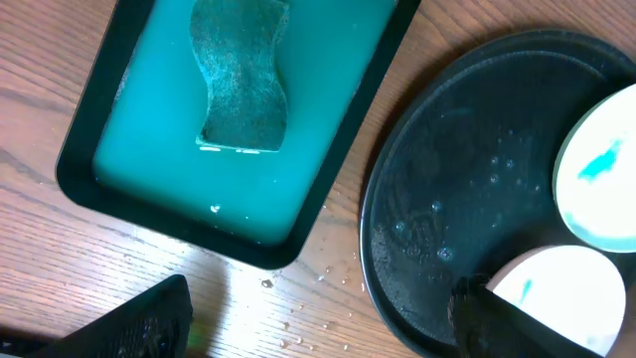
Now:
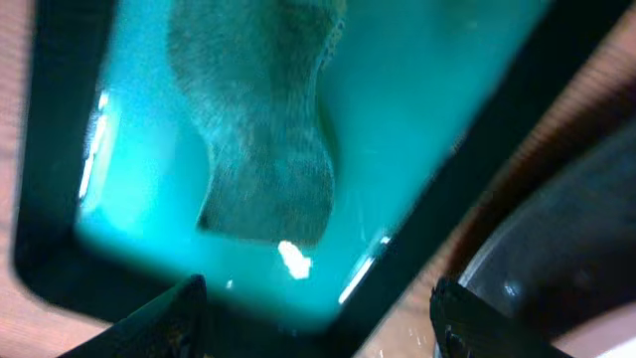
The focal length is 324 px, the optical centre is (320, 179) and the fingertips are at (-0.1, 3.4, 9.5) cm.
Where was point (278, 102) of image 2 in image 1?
[254, 54]
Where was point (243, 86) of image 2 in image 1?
[234, 44]
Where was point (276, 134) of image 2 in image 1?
[253, 74]
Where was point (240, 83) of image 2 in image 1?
[233, 42]
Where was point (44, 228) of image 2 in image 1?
[78, 150]
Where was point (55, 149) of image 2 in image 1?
[105, 84]
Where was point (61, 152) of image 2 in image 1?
[107, 88]
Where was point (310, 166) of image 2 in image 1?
[273, 97]
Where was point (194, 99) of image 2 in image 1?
[203, 53]
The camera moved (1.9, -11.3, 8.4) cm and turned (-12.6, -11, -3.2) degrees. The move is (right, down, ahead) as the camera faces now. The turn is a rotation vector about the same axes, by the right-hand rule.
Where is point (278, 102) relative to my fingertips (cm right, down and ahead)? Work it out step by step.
Match in image 1: (254, 54)
Lens distortion: small
Corrected for the turn = (254, 54) rotated by (12.6, 11, 3.2) degrees = (323, -36)
Shift in y = -36 - 102 = -138 px
Pixels from centre = -36 - 179 = -215 px
Depth = (focal length * move down - pixels from centre * move ahead) / shift = (324 * (-11.3) - (-215) * 8.4) / (-138) = (-3661.2 - (-1806)) / (-138) = -1855.2 / (-138) = 13.4 cm
Right of the camera = (x - centre x) * depth / focal length = (278 - 320) * 13.4 / 324 = -1.7 cm
Down from the camera = (y - centre y) * depth / focal length = (102 - 179) * 13.4 / 324 = -3.2 cm
Offset = (right, down, depth) - fingertips = (-1.7, -3.2, 13.4) - (-0.1, 3.4, 9.5) = (-1.6, -6.6, 3.9) cm
Between the fingers? no
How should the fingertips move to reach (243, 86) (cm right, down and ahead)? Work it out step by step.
Match in image 1: (234, 44)
Lens distortion: small
Corrected for the turn = (234, 44) rotated by (12.6, 11, 3.2) degrees = (302, -47)
Shift in y = -47 - 86 = -133 px
Pixels from centre = -47 - 179 = -226 px
Depth = (focal length * move down - pixels from centre * move ahead) / shift = (324 * (-11.3) - (-226) * 8.4) / (-133) = (-3661.2 - (-1898.4)) / (-133) = -1762.8 / (-133) = 13.3 cm
Right of the camera = (x - centre x) * depth / focal length = (243 - 320) * 13.3 / 324 = -3.2 cm
Down from the camera = (y - centre y) * depth / focal length = (86 - 179) * 13.3 / 324 = -3.8 cm
Offset = (right, down, depth) - fingertips = (-3.2, -3.8, 13.3) - (-0.1, 3.4, 9.5) = (-3.1, -7.2, 3.8) cm
Between the fingers? no
